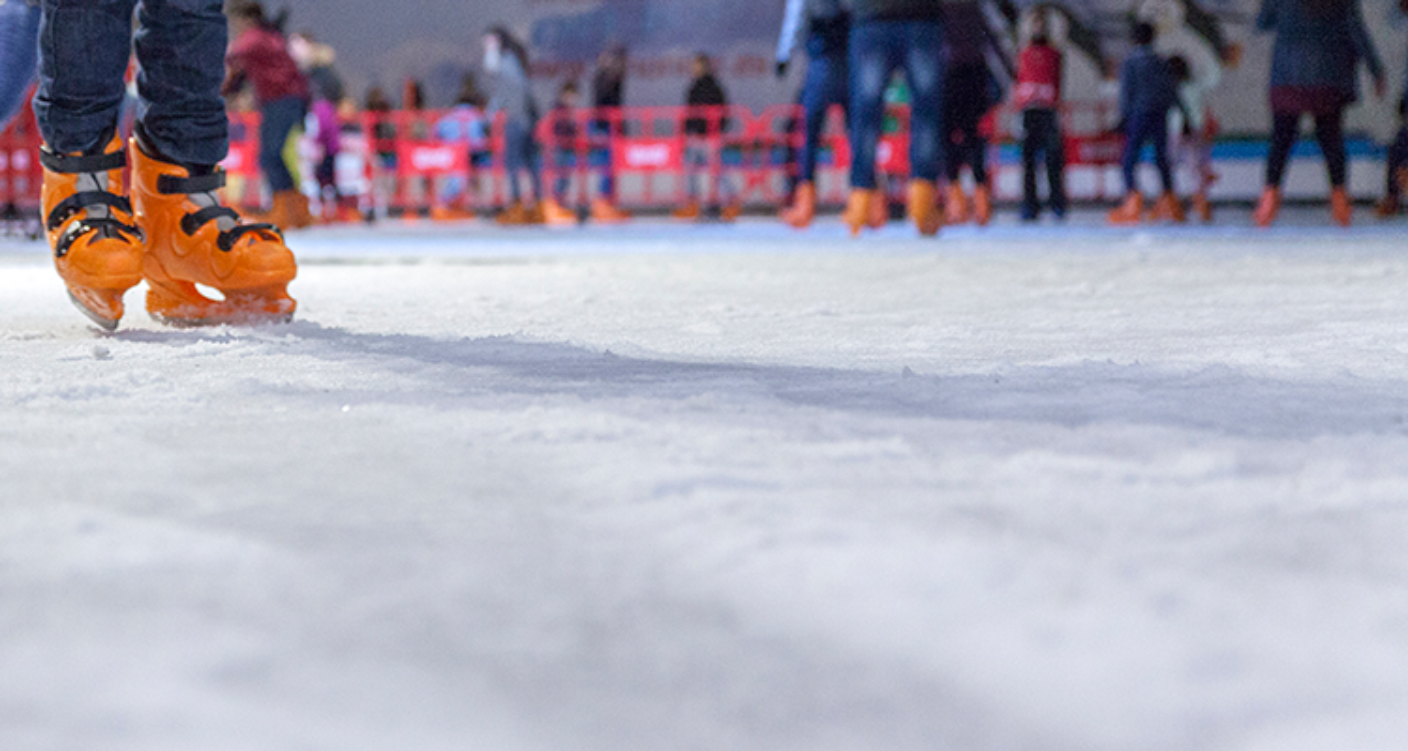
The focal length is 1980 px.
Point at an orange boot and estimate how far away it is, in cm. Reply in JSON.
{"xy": [92, 229], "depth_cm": 294.3}
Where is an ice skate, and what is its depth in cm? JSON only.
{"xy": [205, 248], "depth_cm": 299.2}
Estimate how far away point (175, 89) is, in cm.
306.2
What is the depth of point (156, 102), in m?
3.062
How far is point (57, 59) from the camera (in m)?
3.002
